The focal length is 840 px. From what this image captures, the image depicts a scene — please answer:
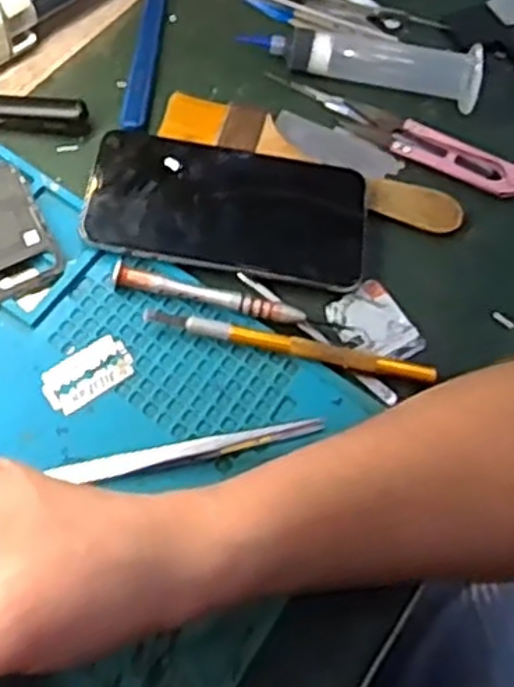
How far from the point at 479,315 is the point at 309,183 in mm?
106

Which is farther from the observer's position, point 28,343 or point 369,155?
point 369,155

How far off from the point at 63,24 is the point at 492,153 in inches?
10.23

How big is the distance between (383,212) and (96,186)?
0.498 feet

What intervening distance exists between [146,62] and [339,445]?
256mm

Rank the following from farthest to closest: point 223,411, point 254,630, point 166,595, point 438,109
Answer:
point 438,109 > point 223,411 > point 254,630 > point 166,595

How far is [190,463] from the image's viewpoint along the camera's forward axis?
1.264ft

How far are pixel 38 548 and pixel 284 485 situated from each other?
0.092 m

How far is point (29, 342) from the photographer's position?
0.392 m

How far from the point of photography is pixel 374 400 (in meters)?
0.407

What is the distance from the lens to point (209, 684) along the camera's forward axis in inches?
13.82

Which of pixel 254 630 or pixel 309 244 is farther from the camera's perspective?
pixel 309 244

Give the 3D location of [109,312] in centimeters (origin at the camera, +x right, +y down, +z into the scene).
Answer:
(-7.2, -1.5, 40.5)

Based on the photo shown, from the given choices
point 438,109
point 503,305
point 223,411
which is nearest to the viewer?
point 223,411

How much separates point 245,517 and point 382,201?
0.692 ft

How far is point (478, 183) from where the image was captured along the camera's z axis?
18.08 inches

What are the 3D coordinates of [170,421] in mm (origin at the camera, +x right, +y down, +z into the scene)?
(-40, 34, 389)

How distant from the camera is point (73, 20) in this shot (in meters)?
0.483

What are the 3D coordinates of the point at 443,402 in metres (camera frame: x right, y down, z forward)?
(0.071, 0.020, 0.346)

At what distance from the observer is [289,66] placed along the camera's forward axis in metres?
0.474

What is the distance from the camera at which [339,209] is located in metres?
0.430

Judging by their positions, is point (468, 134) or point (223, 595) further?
point (468, 134)

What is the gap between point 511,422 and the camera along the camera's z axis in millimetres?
338
